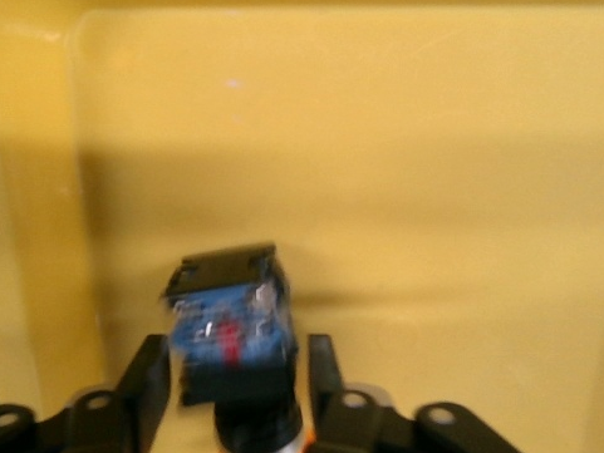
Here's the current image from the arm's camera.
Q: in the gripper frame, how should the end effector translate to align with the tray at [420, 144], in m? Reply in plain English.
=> The gripper is lined up with the tray at [420, 144] once it moves 0.063 m to the right and 0.077 m up.
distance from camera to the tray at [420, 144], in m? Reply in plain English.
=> From where the picture was taken, the tray at [420, 144] is about 0.159 m away.
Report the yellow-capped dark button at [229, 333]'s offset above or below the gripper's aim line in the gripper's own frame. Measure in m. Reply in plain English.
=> In the wrist camera image, the vertical offset of the yellow-capped dark button at [229, 333] from the gripper's pointing line is 0.024 m up.
